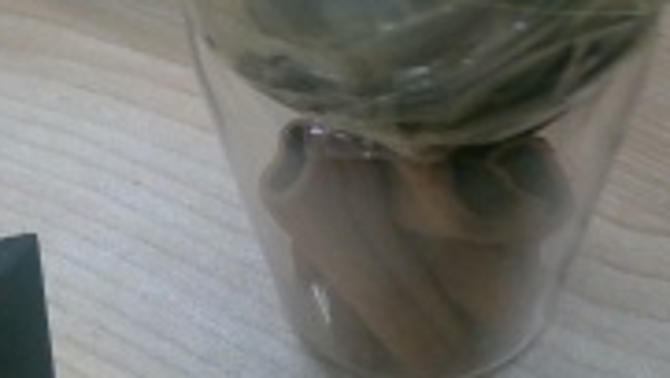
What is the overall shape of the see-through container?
round, tapering towards the bottom

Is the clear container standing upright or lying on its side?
standing upright

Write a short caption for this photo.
A clear container holding brown, rolled-looking pieces below a greenish mass stands on a light wood-grain surface.

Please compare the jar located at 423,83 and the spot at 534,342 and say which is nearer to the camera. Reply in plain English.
Of the two, the jar located at 423,83 and the spot at 534,342, the one nearest the camera is the jar located at 423,83.

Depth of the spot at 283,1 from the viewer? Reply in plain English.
Judging by eye, the spot at 283,1 is 65 millimeters from the camera.

